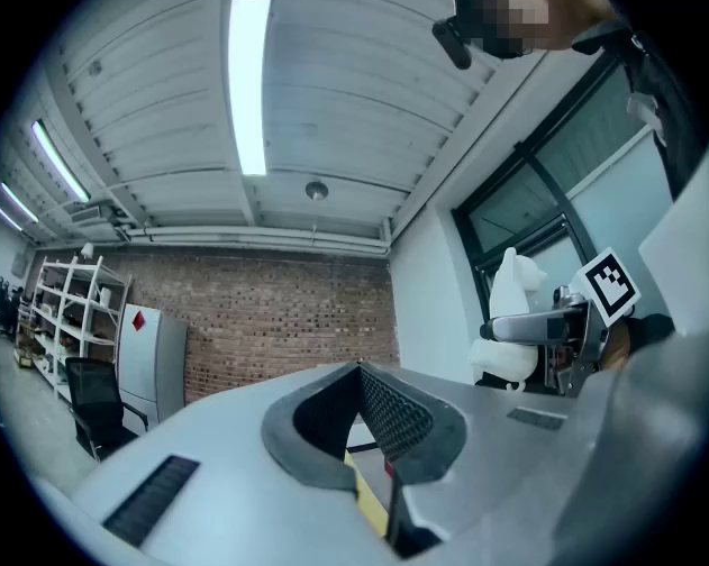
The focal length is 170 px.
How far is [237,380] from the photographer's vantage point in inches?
57.63

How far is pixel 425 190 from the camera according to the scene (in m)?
1.509

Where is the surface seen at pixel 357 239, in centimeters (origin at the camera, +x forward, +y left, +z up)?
(198.6, -4.0, 52.0)

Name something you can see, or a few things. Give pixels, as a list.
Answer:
- soap dish (507,359)

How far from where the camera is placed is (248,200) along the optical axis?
1.466m

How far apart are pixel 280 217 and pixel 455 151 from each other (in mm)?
2062

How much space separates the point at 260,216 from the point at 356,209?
121.0 centimetres

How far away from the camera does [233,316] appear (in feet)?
5.496

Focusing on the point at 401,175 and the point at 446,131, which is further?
the point at 401,175

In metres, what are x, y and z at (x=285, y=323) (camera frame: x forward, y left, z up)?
(1.828, 0.780, -0.470)

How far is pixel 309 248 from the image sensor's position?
2.089 metres

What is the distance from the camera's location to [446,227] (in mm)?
1495

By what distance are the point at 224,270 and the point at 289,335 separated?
45.72 inches

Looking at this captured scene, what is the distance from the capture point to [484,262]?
1.231 metres

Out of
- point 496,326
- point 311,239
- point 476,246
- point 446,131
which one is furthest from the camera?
point 311,239

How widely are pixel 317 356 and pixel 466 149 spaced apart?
2.457 metres

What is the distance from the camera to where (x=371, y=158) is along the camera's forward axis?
1.357 metres

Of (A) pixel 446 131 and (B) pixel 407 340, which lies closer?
(A) pixel 446 131
